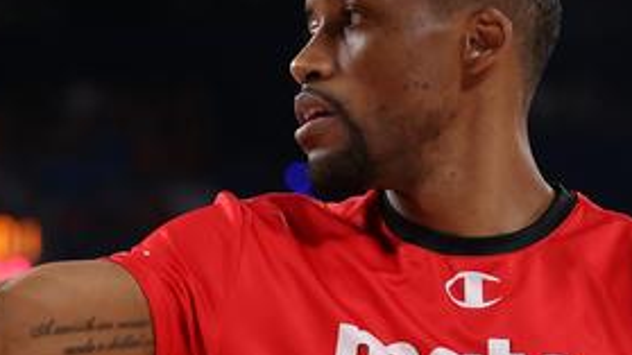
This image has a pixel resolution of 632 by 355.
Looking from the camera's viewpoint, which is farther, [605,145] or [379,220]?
[605,145]

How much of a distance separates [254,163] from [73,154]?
2.09 meters

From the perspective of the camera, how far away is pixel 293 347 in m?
4.98

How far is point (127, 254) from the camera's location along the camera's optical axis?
4.98m

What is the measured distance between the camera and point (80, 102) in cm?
4260

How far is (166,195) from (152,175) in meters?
1.22

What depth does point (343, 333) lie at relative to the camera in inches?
197

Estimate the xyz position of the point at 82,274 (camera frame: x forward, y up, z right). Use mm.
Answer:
(4801, -128, -306)

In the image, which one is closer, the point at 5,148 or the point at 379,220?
the point at 379,220

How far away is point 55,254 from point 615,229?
32799mm

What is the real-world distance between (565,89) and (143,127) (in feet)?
16.1

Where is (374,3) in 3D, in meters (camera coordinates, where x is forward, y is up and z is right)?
(5.01, 0.24, 0.08)

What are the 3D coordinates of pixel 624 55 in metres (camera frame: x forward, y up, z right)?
(39.74, 1.32, 3.33)

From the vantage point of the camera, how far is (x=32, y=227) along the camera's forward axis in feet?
118

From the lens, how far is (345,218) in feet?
17.6

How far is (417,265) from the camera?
5152 millimetres

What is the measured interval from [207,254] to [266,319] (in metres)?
0.12

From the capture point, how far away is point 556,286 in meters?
5.15

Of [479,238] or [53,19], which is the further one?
[53,19]

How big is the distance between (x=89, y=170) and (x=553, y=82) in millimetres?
5294

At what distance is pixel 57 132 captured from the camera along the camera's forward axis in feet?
138
